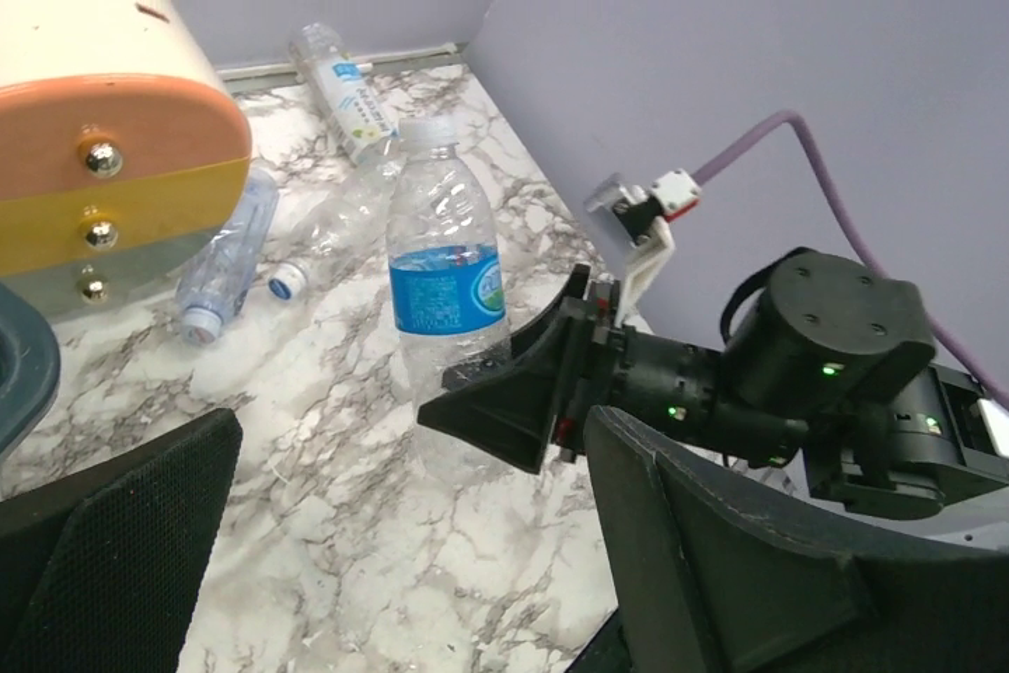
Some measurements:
1. Is a finger opening of 3 centimeters too small for the blue label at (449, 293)?
yes
2. The blue label is the goal; which way does the white bottle cap at (287, 281) move relative to the camera: farther or closer?
closer
3. In the photo, is the white bottle cap at (287, 281) further right or further left than the blue label?
left
